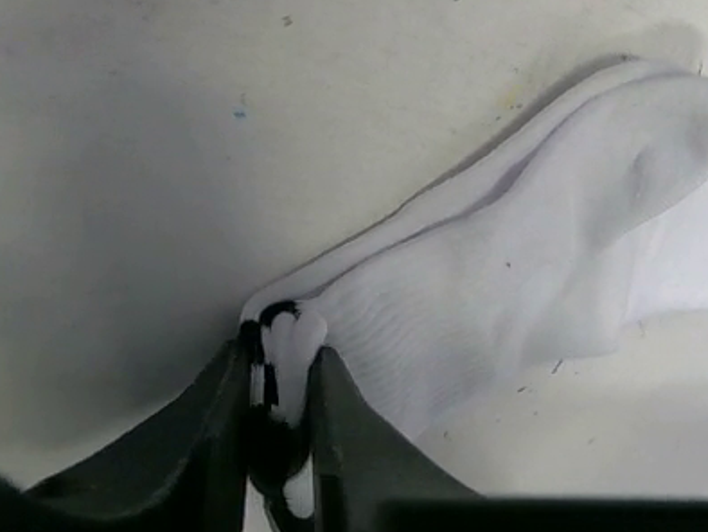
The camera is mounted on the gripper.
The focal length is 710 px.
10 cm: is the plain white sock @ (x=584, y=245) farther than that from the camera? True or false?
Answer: true
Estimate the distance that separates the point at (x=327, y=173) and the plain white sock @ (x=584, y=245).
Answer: 8.1 cm
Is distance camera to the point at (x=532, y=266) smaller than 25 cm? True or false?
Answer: true
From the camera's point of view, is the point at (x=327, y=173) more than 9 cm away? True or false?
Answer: true
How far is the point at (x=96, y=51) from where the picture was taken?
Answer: 10.2 cm
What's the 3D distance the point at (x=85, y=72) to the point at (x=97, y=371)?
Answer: 6.0 cm
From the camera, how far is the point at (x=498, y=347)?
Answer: 19.2 cm
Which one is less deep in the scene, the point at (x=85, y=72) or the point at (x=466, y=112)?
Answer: the point at (x=85, y=72)
